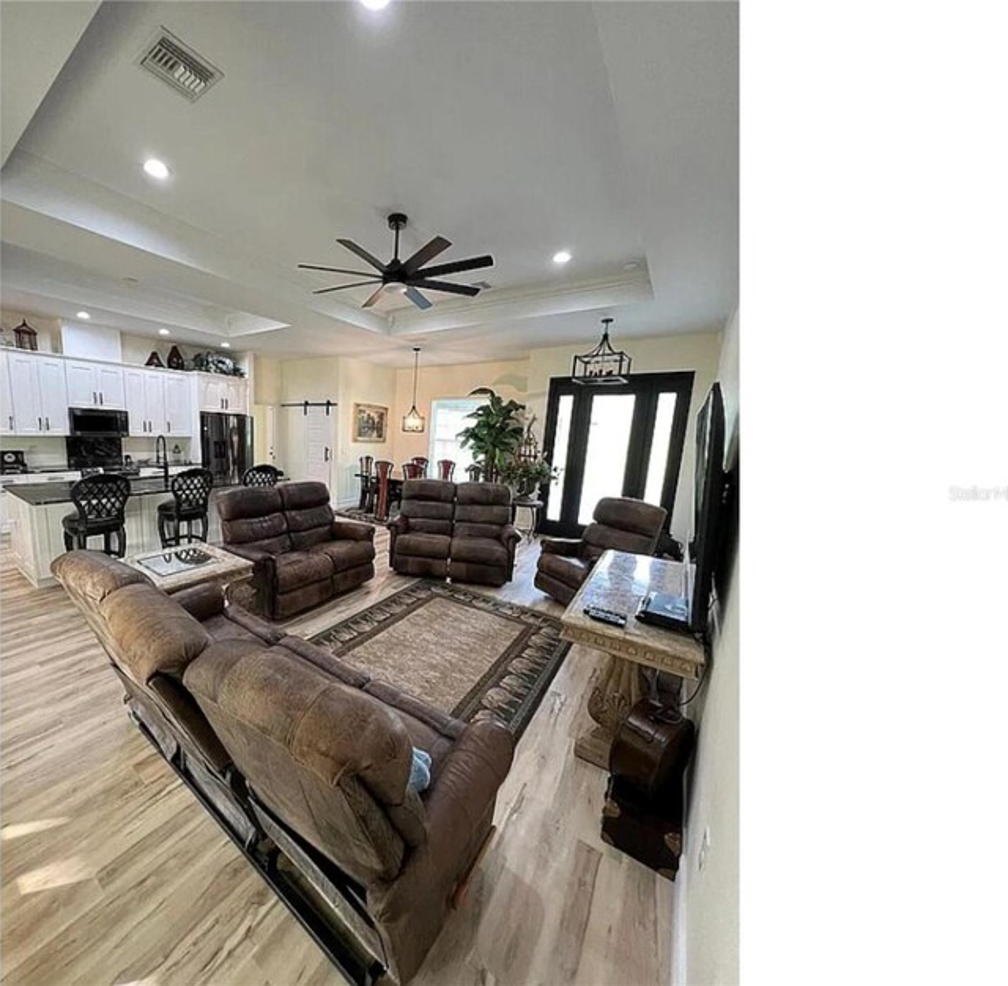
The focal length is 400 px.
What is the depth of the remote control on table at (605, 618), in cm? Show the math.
Opposite edges: (583, 610), (626, 622)
True size ≈ 20.7 cm
Apparent size = √((626 − 583)² + (622 − 610)²) = 45 px
Distance from the camera = focal length × true size ÷ apparent size = 400 × 20.7 ÷ 45 = 184.0 cm
